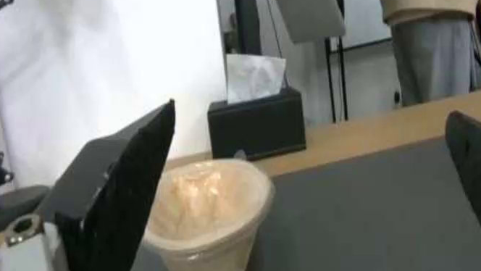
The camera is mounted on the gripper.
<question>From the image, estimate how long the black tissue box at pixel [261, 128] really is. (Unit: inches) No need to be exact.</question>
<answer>8 inches</answer>
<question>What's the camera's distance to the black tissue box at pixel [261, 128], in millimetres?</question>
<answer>737 millimetres</answer>
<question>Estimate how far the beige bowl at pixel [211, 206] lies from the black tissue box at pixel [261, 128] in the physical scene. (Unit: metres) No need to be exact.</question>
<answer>0.29 metres</answer>
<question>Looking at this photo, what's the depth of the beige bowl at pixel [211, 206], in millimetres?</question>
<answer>466 millimetres</answer>
